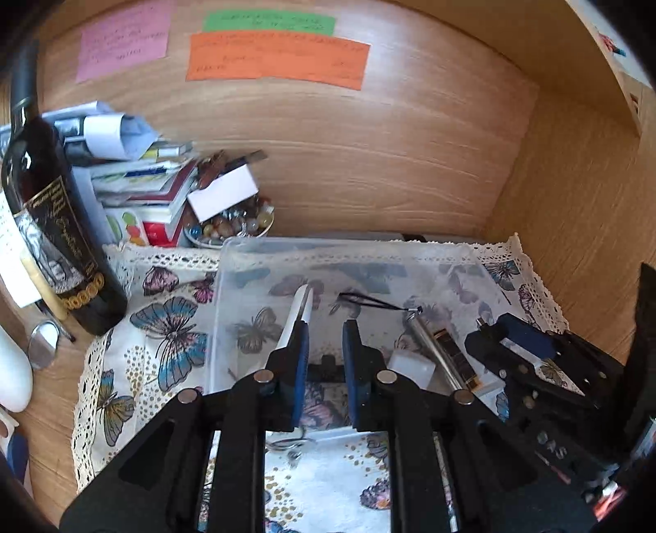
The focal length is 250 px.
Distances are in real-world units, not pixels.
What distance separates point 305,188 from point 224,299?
18.2 centimetres

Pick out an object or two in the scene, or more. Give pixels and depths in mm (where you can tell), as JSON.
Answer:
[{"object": "clear plastic bin", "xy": [230, 263]}, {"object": "white block", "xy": [410, 367], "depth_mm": 172}, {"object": "metal lighter", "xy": [435, 349], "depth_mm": 223}, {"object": "key ring", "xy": [289, 443]}, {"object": "wine bottle", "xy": [53, 230]}]

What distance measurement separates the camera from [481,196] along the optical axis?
389 mm

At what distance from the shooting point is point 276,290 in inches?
10.30

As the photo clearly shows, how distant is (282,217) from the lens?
1.155ft

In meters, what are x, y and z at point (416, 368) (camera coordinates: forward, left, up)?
(0.171, -0.067, -0.078)

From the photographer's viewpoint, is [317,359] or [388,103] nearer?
[317,359]

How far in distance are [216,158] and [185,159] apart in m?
0.037

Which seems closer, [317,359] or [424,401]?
[424,401]

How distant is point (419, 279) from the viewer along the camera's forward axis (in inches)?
12.33

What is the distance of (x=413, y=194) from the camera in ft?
1.208

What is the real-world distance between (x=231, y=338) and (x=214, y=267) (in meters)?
0.079

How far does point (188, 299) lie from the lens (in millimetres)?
221

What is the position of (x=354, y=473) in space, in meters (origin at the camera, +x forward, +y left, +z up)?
(0.140, -0.020, -0.156)

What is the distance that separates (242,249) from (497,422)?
24.3 cm

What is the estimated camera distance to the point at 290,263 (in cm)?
28.9

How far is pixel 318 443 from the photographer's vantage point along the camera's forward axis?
15.4 centimetres

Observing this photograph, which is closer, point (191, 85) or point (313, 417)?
point (313, 417)
